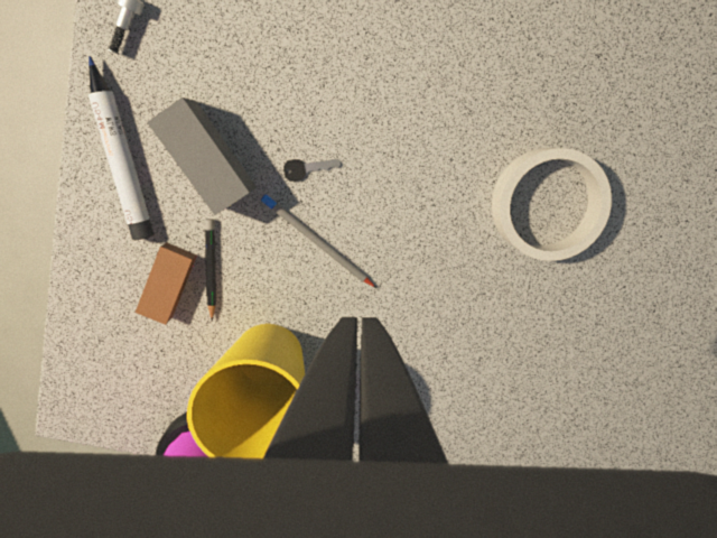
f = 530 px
d(the block near (x=202, y=154), the pen near (x=316, y=240)): 11.5cm.
d(the cup near (x=247, y=393), the surface at (x=531, y=241)): 28.2cm.
d(the key near (x=304, y=168), the surface at (x=680, y=130)): 31.8cm.
d(the marker near (x=119, y=155), the pencil near (x=210, y=265)): 11.2cm.
d(the surface at (x=473, y=229), the surface at (x=101, y=87)): 32.0cm.
d(the surface at (x=376, y=24), the surface at (x=12, y=19)): 113.3cm.
the pen near (x=316, y=240) observed depth: 45.1cm.
